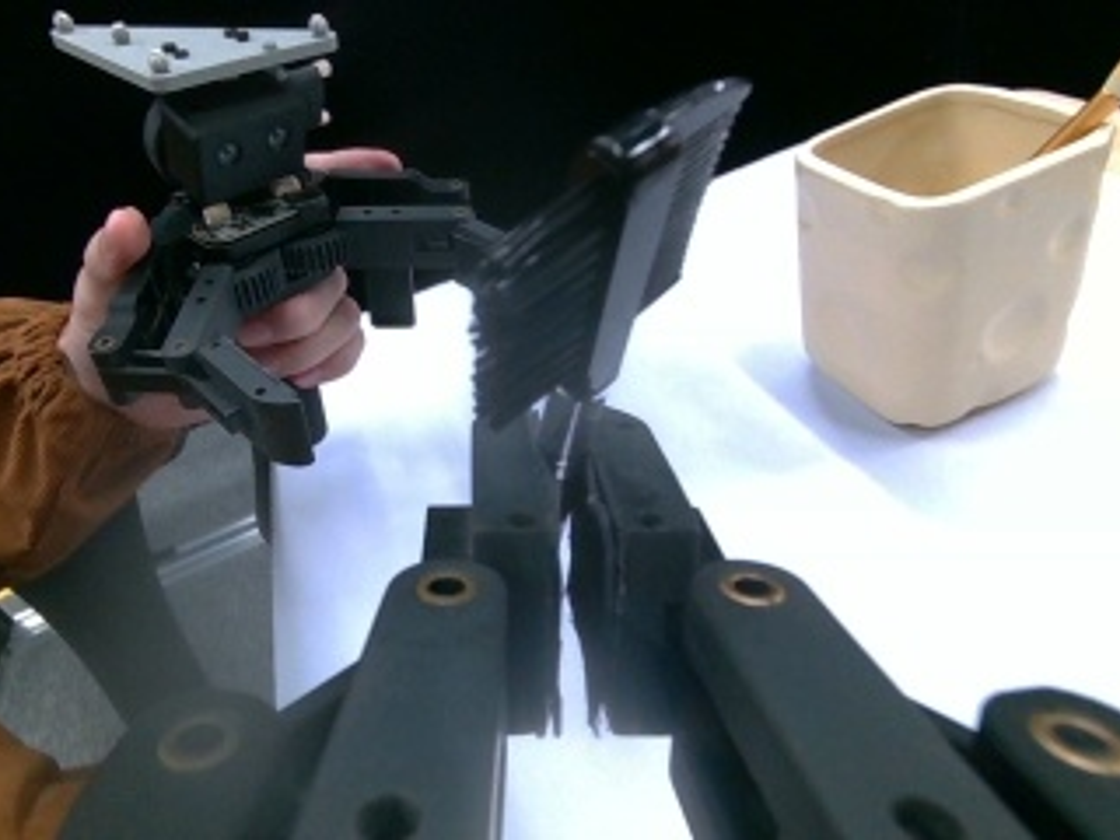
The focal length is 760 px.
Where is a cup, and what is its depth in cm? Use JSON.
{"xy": [946, 218], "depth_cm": 25.0}
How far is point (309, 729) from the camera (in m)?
0.062
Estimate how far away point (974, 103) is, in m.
0.299
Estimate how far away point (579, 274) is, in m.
0.077
